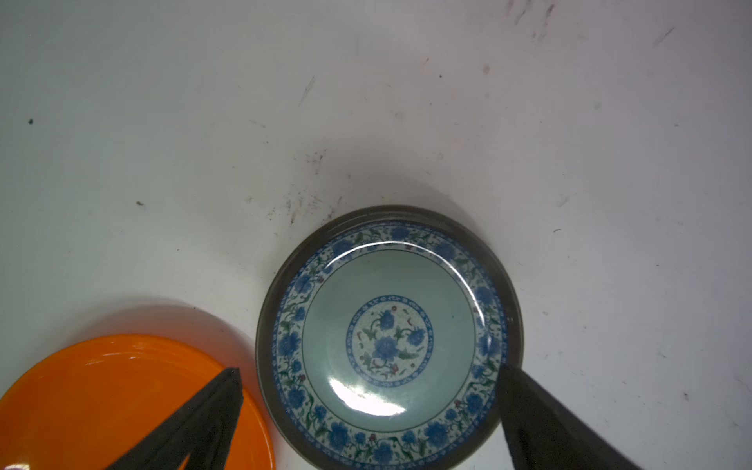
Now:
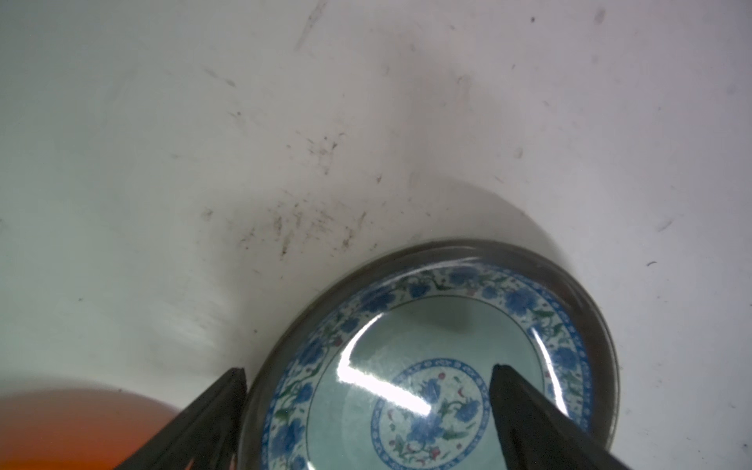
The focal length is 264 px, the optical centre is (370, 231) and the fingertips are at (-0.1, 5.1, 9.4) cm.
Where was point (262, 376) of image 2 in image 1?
[272, 295]
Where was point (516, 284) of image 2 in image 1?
[437, 239]
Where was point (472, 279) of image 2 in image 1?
[406, 236]
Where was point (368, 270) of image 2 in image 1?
[334, 225]
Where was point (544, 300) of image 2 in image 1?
[459, 250]
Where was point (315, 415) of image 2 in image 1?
[307, 332]
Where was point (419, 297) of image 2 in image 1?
[372, 250]
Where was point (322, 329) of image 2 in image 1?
[309, 268]
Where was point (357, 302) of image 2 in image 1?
[330, 251]
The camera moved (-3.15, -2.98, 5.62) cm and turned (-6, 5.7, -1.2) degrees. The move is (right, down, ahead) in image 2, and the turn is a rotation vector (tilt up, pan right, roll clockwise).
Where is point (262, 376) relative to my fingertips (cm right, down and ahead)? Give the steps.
In image 1: (272, 295)
Lens distortion: small
Corrected for the turn = (272, 295) rotated by (6, -5.7, 1.2) degrees = (242, 266)
Disparity in y = 266 - 376 = -110 px
Pixels from centre = 266 - 231 = 35 px
Depth = (focal length * move down - pixels from centre * move ahead) / disparity = (264 * (-2.98) - 35 * 5.62) / (-110) = (-786.72 - 196.7) / (-110) = -983.42 / (-110) = 8.9 cm
Right of the camera ≈ -3.7 cm
Down from the camera ≈ 4.6 cm
Offset = (right, down, depth) - fingertips = (-3.7, 4.6, 8.9) - (-0.1, 5.1, 9.4) = (-3.6, -0.5, -0.5) cm
Is that point where the fingertips would close? maybe
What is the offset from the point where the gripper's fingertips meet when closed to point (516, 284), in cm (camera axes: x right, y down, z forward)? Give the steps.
In image 1: (437, 239)
Lens distortion: small
Corrected for the turn = (437, 239) rotated by (6, -5.7, 1.2) degrees = (410, 213)
Disparity in x = 410 - 516 = -106 px
Pixels from centre = 410 - 370 = 40 px
Depth = (focal length * move right - pixels from centre * move ahead) / disparity = (264 * (-3.15) - 40 * 5.62) / (-106) = (-831.6 - 224.8) / (-106) = -1056.4 / (-106) = 10.0 cm
Right of the camera = (x - centre x) * depth / focal length = (516 - 370) * 10.0 / 264 = 5.5 cm
Down from the camera = (y - centre y) * depth / focal length = (284 - 231) * 10.0 / 264 = 2.0 cm
Offset = (right, down, depth) - fingertips = (5.5, 2.0, 10.0) - (-0.1, 5.1, 9.4) = (5.6, -3.1, 0.6) cm
Is that point where the fingertips would close? no
